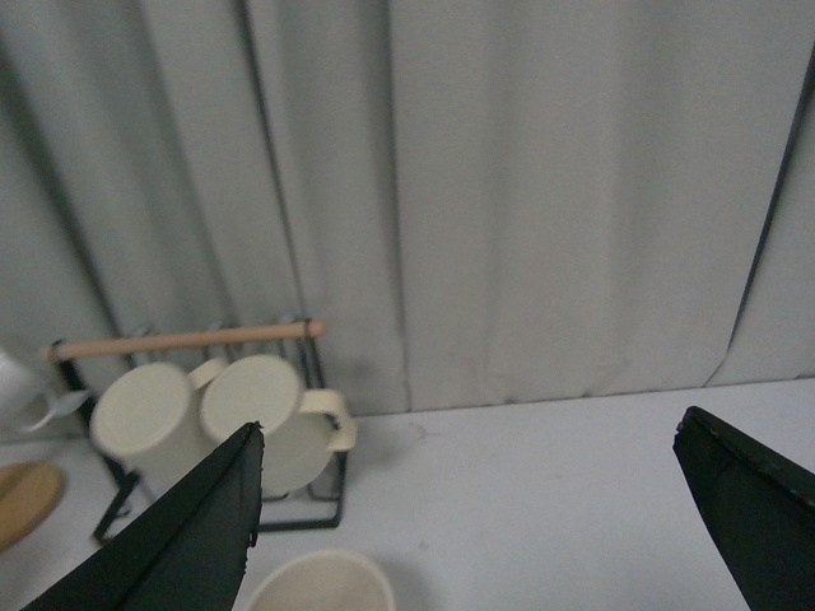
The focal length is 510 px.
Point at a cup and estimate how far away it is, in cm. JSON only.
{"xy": [259, 388], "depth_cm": 37.2}
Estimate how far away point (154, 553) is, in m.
0.070
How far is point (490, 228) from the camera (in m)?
0.432
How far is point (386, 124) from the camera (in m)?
0.391
